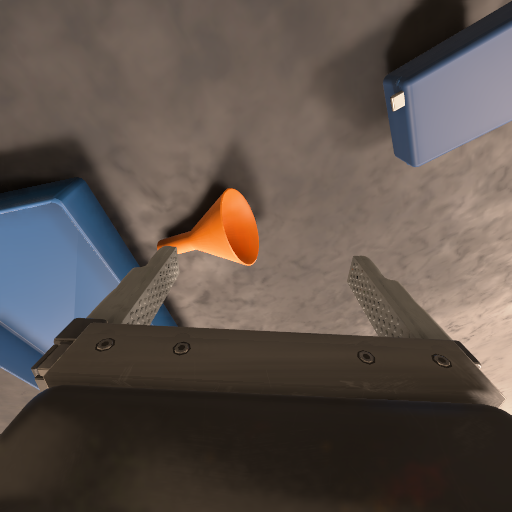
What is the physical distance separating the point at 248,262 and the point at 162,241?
0.129 meters

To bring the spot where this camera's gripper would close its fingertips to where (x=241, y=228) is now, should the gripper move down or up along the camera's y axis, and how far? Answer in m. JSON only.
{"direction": "up", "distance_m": 0.044}

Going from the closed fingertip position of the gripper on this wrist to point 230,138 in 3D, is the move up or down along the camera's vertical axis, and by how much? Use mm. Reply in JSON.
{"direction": "up", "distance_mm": 142}

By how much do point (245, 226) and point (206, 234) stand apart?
0.247 ft

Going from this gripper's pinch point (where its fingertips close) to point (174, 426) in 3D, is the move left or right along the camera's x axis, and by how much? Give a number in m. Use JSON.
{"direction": "left", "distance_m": 0.021}

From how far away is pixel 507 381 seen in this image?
891mm

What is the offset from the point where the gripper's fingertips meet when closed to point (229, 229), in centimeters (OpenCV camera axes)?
(-4.2, -4.3, 18.9)

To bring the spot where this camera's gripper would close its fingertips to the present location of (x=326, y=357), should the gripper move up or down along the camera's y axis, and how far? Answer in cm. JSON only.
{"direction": "down", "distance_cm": 2.2}

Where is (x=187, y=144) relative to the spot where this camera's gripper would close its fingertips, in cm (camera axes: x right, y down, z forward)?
(-8.4, -13.4, 12.7)

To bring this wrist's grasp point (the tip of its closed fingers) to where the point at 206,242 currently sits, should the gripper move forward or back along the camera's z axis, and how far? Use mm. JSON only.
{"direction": "forward", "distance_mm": 137}

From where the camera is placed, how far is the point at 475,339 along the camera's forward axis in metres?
0.667

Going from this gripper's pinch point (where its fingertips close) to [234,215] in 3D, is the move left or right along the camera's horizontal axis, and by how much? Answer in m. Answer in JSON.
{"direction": "left", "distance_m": 0.035}

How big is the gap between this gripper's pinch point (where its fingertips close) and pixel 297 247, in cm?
24.9

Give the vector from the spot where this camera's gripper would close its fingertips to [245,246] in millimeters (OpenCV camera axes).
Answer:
(-20, -19, 183)

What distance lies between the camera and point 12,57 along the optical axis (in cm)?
22.9

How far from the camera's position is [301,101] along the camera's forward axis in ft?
0.904

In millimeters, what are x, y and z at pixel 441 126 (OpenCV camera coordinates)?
(178, -124, 242)

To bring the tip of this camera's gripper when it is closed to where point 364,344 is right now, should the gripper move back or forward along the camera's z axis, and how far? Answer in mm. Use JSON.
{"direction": "back", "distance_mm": 91}

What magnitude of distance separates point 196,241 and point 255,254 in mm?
79

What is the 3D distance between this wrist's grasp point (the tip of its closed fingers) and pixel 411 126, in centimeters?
20.8
